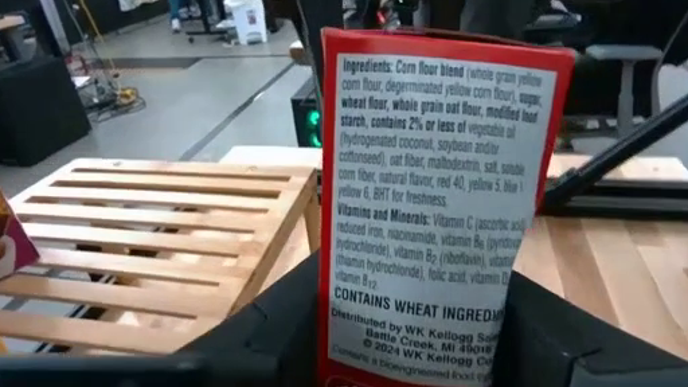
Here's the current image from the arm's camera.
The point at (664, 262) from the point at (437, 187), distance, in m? That's roughly 0.526 meters.
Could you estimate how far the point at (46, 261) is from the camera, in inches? I'd estimate 11.6 inches.
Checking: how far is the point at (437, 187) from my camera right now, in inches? Depth: 2.8 inches.
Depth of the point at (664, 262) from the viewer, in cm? I'd estimate 46.4 centimeters.
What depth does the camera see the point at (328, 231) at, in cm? It's roughly 7.5 centimeters from the lens.
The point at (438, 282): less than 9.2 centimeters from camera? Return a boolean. True
